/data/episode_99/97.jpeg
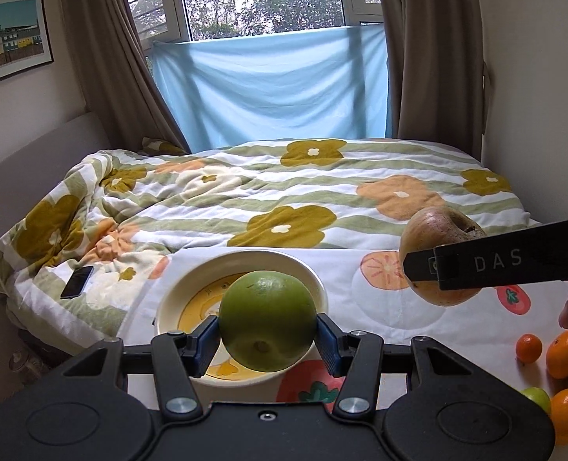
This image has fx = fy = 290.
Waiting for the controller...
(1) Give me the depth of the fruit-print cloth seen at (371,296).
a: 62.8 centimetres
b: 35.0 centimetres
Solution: b
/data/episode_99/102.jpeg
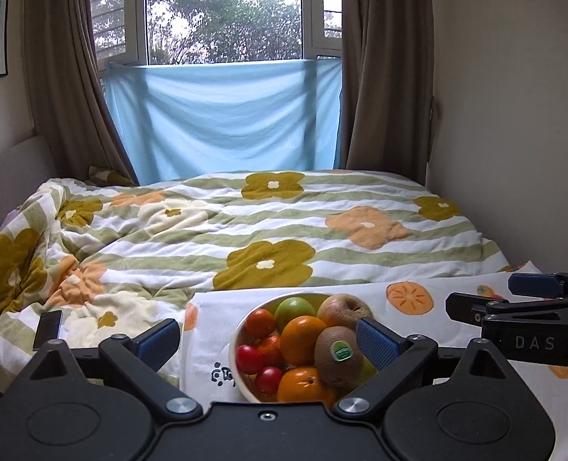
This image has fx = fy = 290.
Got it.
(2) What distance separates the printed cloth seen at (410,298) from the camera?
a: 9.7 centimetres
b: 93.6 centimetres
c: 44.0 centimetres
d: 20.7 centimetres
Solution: c
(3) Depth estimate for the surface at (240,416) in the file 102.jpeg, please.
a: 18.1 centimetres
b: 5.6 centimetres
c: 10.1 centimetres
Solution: b
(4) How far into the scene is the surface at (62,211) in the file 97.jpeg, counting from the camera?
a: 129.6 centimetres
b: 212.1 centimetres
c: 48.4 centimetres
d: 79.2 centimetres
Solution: d
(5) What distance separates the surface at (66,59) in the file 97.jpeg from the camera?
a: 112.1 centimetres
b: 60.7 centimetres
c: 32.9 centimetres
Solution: a
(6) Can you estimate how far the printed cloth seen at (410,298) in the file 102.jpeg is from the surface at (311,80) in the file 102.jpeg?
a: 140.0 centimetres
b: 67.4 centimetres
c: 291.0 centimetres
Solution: a
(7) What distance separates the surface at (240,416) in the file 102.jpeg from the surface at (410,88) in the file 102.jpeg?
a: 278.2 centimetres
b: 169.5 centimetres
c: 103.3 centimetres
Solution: b
